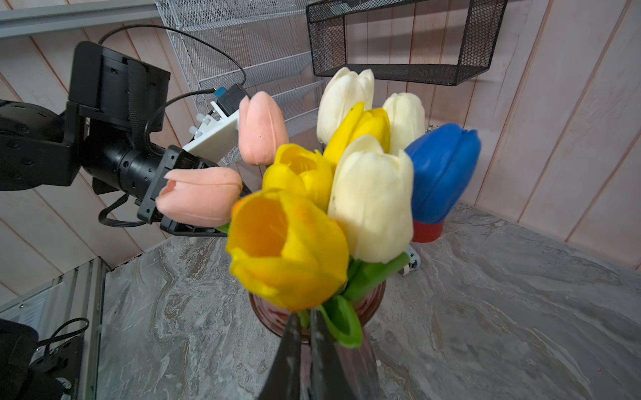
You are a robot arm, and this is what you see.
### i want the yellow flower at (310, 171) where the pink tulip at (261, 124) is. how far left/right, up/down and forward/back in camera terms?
1.2 in to the left, 1.3 in up and 1.9 in forward

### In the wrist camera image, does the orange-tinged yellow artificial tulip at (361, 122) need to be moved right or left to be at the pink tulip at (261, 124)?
left

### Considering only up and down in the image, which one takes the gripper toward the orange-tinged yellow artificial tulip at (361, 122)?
up

